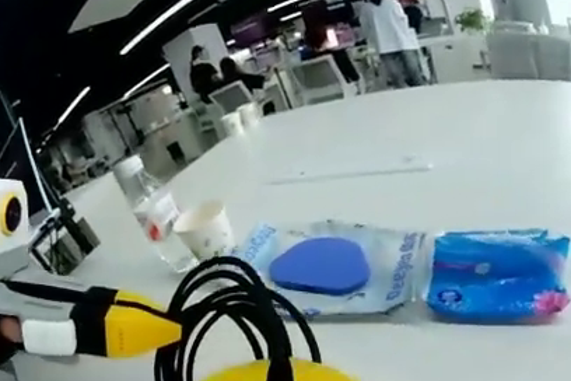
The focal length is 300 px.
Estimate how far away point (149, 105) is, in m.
4.64
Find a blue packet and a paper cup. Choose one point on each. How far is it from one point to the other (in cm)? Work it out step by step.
Blue packet: at (491, 275), depth ~ 19.9 cm
Paper cup: at (214, 243), depth ~ 34.0 cm
Gap across the image ~ 25.4 cm
Depth gap = 34.0 - 19.9 = 14.1 cm
Straight-line distance = sqrt(gap across the image**2 + depth gap**2) = sqrt(25.4**2 + 14.1**2) = 29.1 cm
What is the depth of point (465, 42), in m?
2.00
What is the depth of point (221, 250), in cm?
34.8
